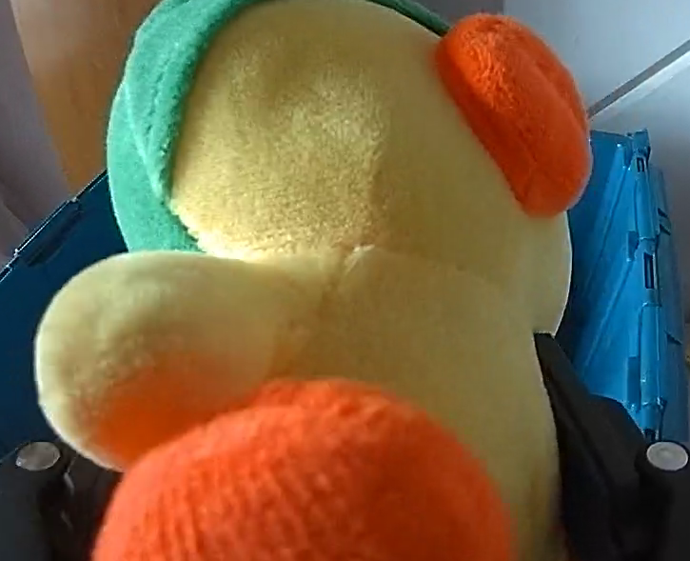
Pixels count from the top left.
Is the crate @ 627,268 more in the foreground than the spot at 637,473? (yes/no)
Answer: no
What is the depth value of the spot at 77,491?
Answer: Roughly 7.9 cm.
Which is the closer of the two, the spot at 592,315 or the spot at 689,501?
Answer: The spot at 689,501, by the look of it.
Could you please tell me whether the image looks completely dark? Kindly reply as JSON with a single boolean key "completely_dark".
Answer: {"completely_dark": false}
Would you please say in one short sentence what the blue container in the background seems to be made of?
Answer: The blue container seems to be made of plastic.
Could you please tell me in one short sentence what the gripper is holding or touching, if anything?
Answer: The gripper appears to be holding a yellow plush toy with orange and green parts.
